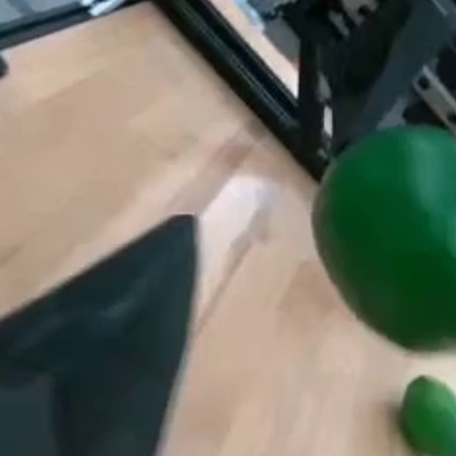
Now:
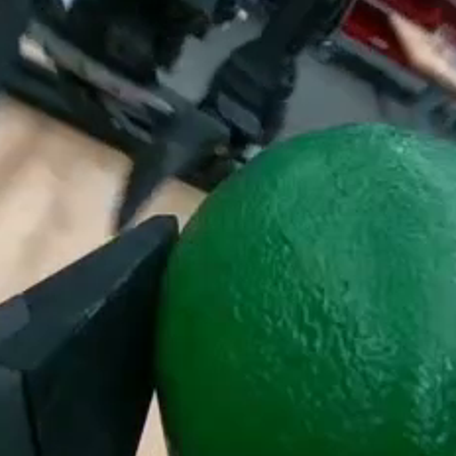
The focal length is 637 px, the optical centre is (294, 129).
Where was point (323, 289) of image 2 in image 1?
moved
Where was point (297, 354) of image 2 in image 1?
moved
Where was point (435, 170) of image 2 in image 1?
moved
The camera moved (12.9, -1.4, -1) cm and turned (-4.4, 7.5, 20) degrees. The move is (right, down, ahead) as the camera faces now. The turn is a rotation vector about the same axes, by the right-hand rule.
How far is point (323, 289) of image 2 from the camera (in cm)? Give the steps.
Same point in image 1: it moved, so can't triangulate
Depth ~ 7.5 cm
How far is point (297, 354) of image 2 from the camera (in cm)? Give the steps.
Same point in image 1: it moved, so can't triangulate
Depth ~ 7.2 cm
